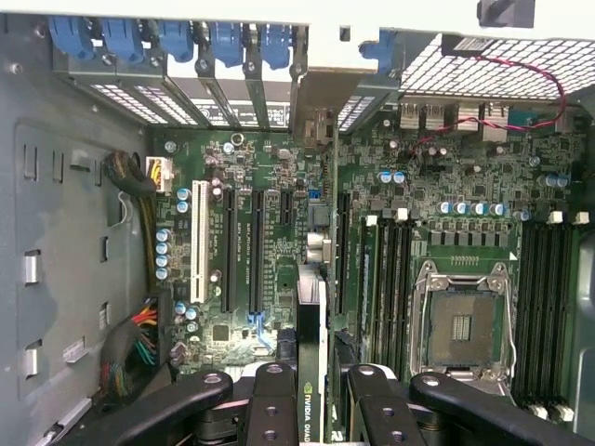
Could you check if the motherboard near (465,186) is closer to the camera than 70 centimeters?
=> yes
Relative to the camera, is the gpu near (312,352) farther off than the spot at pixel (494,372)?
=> no
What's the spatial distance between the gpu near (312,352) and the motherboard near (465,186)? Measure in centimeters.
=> roughly 20.3 centimeters
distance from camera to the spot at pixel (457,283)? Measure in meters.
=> roughly 0.275 meters
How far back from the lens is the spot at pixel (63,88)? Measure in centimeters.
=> roughly 16.4 centimeters
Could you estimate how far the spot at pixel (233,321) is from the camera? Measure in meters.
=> roughly 0.272 meters
